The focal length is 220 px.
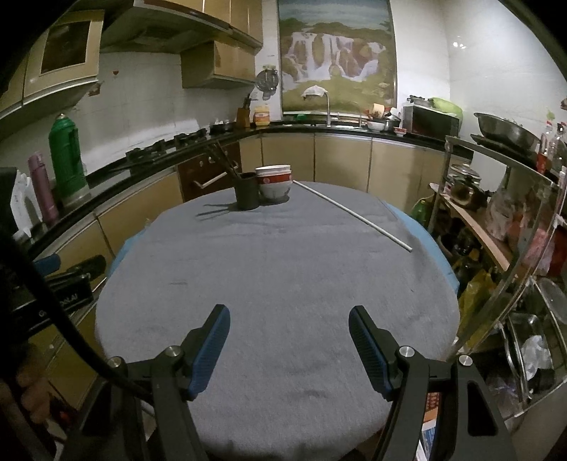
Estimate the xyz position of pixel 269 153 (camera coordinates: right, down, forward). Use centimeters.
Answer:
(-14.0, -78.0, 164.1)

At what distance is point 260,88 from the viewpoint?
1776mm

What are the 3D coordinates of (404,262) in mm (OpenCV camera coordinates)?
(257, 28, 431)

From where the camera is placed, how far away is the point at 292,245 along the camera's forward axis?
49.7 centimetres

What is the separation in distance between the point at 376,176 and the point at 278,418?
65.32 inches

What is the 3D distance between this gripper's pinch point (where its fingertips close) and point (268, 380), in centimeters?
18.3

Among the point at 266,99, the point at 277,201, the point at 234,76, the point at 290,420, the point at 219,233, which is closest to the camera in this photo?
the point at 290,420

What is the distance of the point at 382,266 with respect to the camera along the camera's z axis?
424 mm

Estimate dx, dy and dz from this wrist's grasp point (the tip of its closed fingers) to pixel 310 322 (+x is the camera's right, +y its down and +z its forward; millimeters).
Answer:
(36, 77, 195)

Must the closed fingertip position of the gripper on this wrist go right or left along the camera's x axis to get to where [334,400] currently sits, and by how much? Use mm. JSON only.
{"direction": "right", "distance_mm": 58}

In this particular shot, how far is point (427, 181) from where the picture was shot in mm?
1386

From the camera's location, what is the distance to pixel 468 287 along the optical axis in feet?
1.907

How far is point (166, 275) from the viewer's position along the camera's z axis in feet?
1.378

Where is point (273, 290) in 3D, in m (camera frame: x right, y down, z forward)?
(-0.025, 0.072, 0.385)

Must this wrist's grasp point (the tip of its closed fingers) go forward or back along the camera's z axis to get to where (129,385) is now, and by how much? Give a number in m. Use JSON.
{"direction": "back", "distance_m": 0.072}

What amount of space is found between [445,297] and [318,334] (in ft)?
0.827

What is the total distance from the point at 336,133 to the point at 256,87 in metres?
1.116

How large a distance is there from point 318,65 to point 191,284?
223.5cm

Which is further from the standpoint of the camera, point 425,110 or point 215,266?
point 425,110

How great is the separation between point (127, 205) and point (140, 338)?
0.539 m

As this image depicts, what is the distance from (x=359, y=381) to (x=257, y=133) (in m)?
1.718

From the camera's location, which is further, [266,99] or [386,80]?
[266,99]

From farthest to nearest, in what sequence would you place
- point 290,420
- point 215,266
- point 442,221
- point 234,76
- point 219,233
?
point 234,76 → point 442,221 → point 219,233 → point 215,266 → point 290,420

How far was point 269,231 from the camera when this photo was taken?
55.4 cm

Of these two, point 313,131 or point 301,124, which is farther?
point 301,124

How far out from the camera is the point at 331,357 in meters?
0.274

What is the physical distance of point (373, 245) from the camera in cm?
48.9
